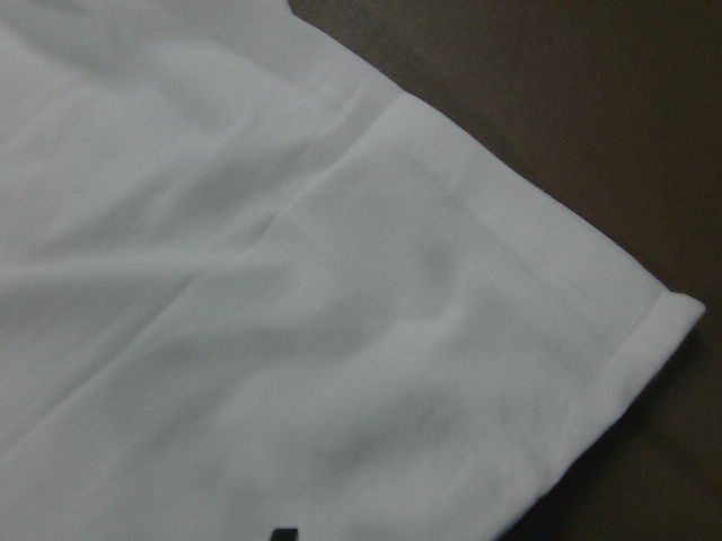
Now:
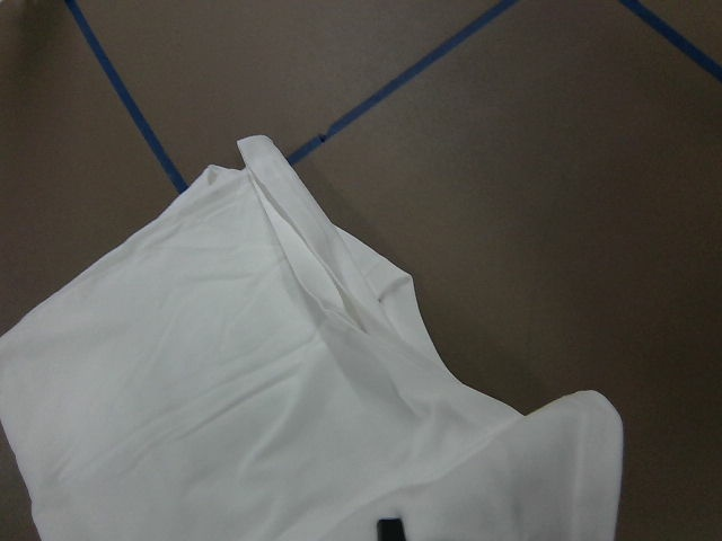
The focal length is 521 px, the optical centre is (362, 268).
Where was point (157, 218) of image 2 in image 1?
out of view
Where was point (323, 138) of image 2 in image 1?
out of view
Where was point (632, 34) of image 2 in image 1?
out of view
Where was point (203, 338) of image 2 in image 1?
out of view
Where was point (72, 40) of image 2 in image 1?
out of view
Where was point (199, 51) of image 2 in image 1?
out of view
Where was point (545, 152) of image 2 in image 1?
out of view
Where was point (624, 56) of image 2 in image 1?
out of view
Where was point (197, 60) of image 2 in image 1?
out of view
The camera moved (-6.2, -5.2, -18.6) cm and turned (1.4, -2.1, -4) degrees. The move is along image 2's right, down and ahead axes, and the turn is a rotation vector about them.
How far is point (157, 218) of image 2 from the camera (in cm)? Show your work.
Same point in image 1: out of view, so can't triangulate
Estimated depth ≈ 46.1 cm
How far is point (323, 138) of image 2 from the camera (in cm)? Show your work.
Same point in image 1: out of view, so can't triangulate
Estimated depth ≈ 44.7 cm
